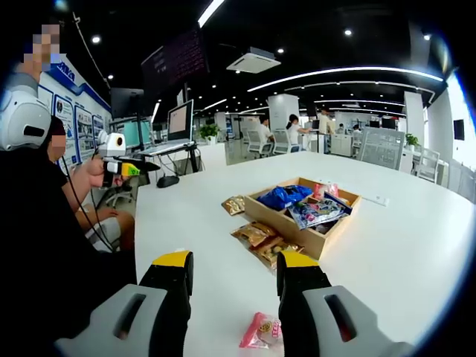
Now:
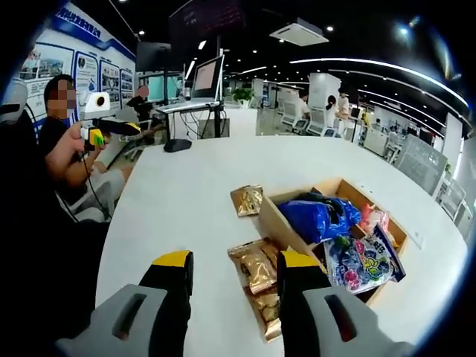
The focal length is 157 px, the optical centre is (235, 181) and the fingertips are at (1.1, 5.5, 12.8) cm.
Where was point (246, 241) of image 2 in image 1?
[240, 226]
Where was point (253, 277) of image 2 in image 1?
[251, 238]
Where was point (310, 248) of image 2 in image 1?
[281, 213]
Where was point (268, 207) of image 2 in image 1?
[249, 201]
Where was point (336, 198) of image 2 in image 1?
[292, 185]
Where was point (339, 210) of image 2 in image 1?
[293, 189]
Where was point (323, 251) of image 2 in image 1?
[289, 212]
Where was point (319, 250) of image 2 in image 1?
[287, 212]
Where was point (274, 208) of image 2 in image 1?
[253, 199]
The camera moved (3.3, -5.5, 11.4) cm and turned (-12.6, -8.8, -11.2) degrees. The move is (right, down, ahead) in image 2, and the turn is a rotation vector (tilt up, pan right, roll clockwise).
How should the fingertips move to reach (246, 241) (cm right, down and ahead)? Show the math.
Match in image 1: (240, 226)
Lens distortion: small
Without the rotation = (240, 226) rotated by (12.6, 8.8, 11.2) degrees = (258, 193)
Shift in y = 193 - 241 = -48 px
Pixels from centre = 193 - 181 = 12 px
Depth = (focal length * move down - pixels from centre * move ahead) / shift = (157 * (-5.5) - 12 * 11.4) / (-48) = (-863.5 - 136.8) / (-48) = -1000.3 / (-48) = 20.8 cm
Right of the camera ~ 1.5 cm
Down from the camera ~ 8.5 cm
Offset = (right, down, depth) - fingertips = (1.5, 8.5, 20.8) - (1.1, 5.5, 12.8) = (0.4, 3.0, 8.0) cm
Between the fingers? no
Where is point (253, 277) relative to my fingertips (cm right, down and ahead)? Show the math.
Match in image 1: (251, 238)
Lens distortion: too large to triangulate
Depth by eye ~ 14.5 cm
Right of the camera ~ 2.0 cm
Down from the camera ~ 10.3 cm
Offset = (right, down, depth) - fingertips = (2.0, 10.3, 14.5) - (1.1, 5.5, 12.8) = (0.9, 4.8, 1.7) cm
Between the fingers? no
